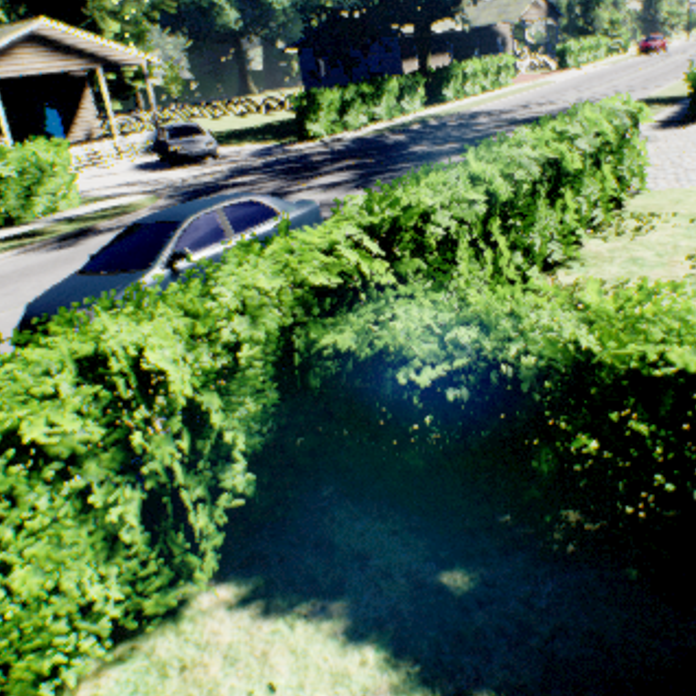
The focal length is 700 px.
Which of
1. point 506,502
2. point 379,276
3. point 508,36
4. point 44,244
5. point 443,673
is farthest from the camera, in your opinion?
point 508,36

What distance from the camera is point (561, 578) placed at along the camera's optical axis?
16.1 ft

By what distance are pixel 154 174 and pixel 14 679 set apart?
85.9 feet

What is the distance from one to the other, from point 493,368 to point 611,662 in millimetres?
1839

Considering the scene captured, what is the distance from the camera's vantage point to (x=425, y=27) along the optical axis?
127 ft

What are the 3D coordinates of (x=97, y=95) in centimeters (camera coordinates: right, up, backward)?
(-1986, 2060, -5693)

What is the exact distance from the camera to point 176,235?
33.0 ft

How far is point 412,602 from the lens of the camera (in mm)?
5023

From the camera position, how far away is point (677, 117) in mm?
21670

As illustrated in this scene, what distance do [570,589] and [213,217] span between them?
7590mm

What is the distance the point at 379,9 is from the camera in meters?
37.3

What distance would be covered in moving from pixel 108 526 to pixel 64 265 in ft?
40.4

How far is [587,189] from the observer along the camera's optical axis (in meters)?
10.9

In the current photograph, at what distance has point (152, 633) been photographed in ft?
17.5

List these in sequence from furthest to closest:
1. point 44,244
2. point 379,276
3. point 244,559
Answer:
point 44,244
point 379,276
point 244,559

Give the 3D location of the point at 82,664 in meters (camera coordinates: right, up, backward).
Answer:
(-1.46, -1.73, -4.57)

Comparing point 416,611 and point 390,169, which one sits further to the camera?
point 390,169

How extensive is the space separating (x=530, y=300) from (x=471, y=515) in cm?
170

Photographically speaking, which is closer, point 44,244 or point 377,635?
point 377,635

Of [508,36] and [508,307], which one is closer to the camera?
[508,307]

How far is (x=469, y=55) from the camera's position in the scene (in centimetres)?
5854

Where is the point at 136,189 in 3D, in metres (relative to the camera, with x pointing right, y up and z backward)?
(-7.25, 5.71, -25.15)

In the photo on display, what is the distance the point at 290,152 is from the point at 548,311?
24.9 m
